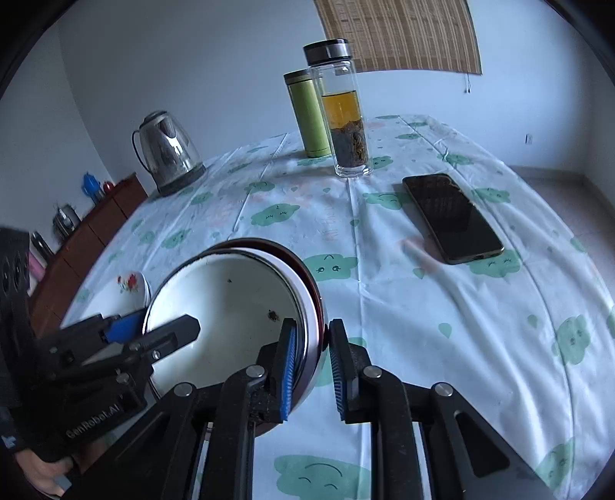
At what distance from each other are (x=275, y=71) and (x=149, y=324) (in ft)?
5.89

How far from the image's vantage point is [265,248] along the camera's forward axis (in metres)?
0.15

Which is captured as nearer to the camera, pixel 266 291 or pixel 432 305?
pixel 266 291

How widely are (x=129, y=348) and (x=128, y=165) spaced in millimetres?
2696

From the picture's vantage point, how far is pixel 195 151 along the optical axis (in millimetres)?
570

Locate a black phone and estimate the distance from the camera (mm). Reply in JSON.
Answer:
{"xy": [454, 217], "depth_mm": 226}

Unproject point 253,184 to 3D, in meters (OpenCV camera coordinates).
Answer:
(-0.106, -0.152, 0.419)

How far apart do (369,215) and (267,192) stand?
18.7cm

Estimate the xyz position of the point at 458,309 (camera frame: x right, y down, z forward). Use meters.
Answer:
(0.120, 0.036, 0.162)

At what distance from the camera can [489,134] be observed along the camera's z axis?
131.4 cm

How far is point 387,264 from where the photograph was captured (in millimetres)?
215

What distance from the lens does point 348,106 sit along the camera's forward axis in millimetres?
278

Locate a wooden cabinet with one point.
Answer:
(88, 238)

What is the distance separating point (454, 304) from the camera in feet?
0.55

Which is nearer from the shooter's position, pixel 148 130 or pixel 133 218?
pixel 148 130

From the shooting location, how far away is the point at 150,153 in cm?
50.1

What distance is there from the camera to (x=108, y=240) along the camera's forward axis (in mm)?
1562

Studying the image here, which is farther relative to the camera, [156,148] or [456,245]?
[156,148]

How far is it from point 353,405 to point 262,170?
0.47 m
